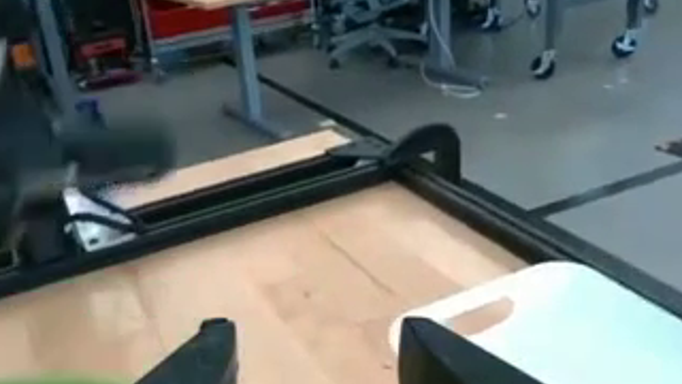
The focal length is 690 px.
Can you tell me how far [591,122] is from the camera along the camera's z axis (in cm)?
312.9

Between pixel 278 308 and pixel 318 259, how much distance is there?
80 millimetres

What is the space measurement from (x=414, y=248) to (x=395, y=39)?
387.8 cm

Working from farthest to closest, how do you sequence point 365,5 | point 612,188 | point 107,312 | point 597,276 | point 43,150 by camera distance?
1. point 365,5
2. point 612,188
3. point 107,312
4. point 597,276
5. point 43,150

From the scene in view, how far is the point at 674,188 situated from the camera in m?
2.53

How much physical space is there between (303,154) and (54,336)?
0.37 m

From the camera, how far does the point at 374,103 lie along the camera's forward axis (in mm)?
3609

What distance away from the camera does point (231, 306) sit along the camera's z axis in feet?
1.81

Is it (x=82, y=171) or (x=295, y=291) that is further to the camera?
(x=295, y=291)

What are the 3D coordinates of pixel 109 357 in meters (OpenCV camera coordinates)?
(-0.176, 0.125, 0.500)

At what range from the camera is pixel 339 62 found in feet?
14.18

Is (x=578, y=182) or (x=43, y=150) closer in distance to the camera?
(x=43, y=150)

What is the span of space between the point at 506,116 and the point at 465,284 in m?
2.83

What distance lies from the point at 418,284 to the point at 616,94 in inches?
123.97

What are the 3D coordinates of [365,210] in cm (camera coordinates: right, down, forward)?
(2.1, 1.9, 69.2)

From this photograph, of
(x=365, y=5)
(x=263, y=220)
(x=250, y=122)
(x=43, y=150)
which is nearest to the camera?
(x=43, y=150)

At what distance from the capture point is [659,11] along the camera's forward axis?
4710mm

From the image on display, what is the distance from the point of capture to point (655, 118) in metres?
3.12

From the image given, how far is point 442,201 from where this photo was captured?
2.248ft

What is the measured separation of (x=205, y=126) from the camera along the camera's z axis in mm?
3430

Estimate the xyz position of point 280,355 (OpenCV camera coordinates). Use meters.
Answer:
(-0.045, 0.118, 0.493)

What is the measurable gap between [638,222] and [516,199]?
0.39 metres

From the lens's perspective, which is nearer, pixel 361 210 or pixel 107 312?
pixel 107 312
